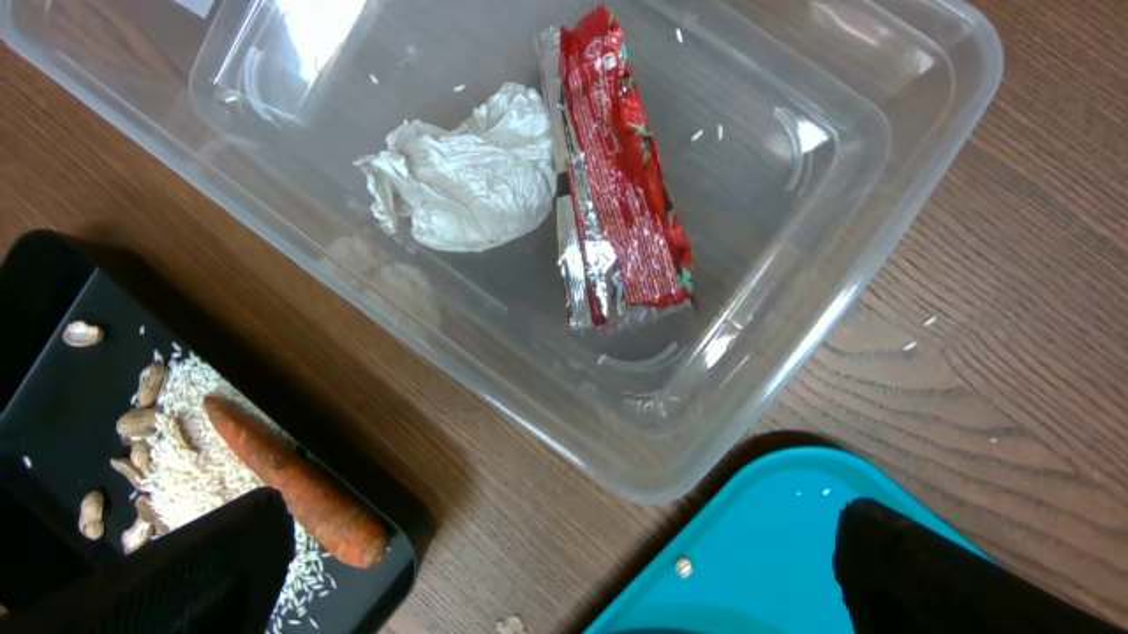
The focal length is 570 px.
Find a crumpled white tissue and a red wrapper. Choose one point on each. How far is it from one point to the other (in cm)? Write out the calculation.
Crumpled white tissue: pixel (457, 168), depth ≈ 24.7 cm
Red wrapper: pixel (615, 168), depth ≈ 23.8 cm
Gap across the image ≈ 6.8 cm
Depth gap = 24.7 - 23.8 = 0.9 cm
Straight-line distance = sqrt(gap across the image^2 + depth gap^2) = sqrt(6.8^2 + 0.9^2) = 6.9 cm
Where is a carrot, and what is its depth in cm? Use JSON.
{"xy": [289, 474], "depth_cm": 29.8}
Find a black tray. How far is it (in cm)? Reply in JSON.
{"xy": [73, 353], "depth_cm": 33.1}
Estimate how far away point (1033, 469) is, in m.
0.27
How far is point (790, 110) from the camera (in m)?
0.28
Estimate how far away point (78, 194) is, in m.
0.33
